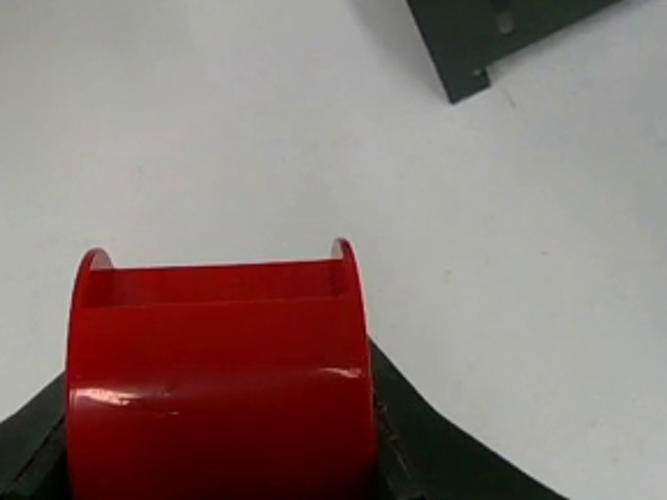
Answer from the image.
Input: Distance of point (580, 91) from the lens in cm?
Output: 39.1 centimeters
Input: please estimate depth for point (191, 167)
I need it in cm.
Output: 44.0 centimeters
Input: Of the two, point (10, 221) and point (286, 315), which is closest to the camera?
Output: point (286, 315)
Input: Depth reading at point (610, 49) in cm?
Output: 39.3 centimeters
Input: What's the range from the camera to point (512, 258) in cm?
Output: 37.9 centimeters
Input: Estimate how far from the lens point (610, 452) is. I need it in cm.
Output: 34.6 centimeters
